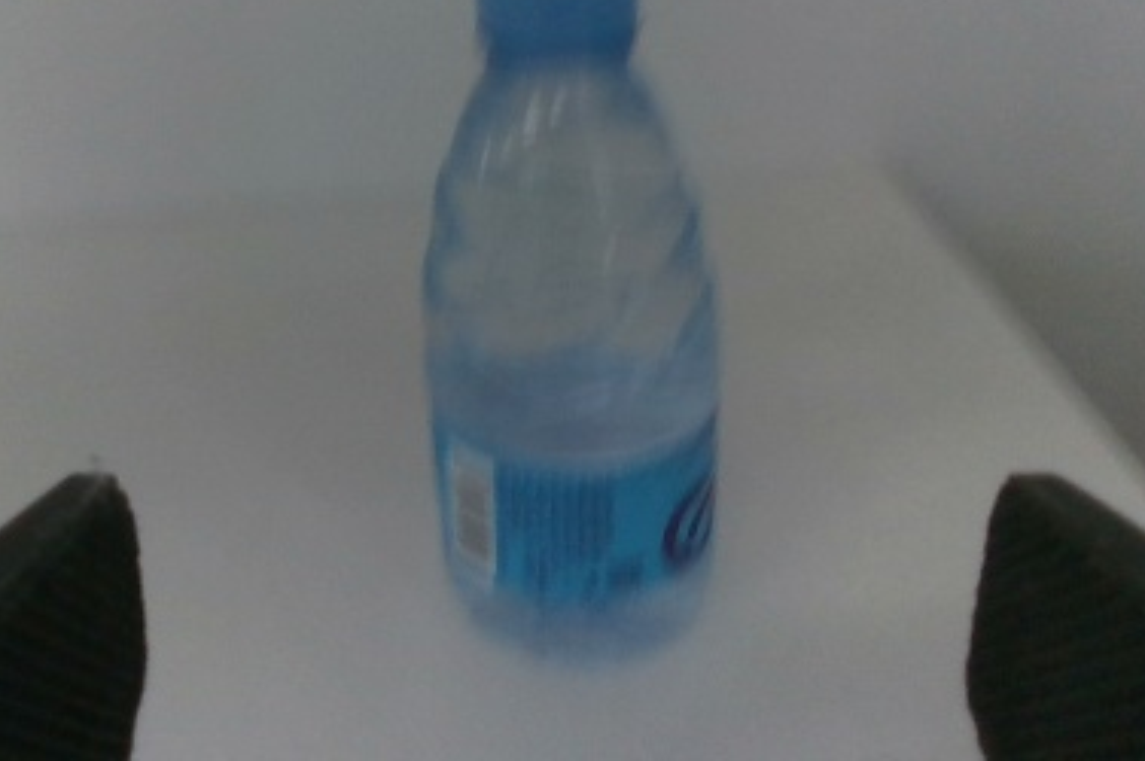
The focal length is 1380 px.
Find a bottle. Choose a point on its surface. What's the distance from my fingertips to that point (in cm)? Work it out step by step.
Where the fingertips would meet: pixel (560, 579), depth ~ 11.9 cm
Bottle: pixel (540, 488), depth ~ 29.7 cm
Ahead = object depth - fingertip depth = 29.7 - 11.9 = 17.8 cm
Right of the fingertips ~ 0.6 cm
Down from the fingertips ~ 2.8 cm
Straight-line distance = sqrt(ahead**2 + right**2 + down**2) = sqrt(17.8**2 + 0.6**2 + 2.8**2) = 18.0 cm
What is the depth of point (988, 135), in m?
0.56
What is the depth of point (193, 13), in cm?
51.3
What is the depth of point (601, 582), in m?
0.31
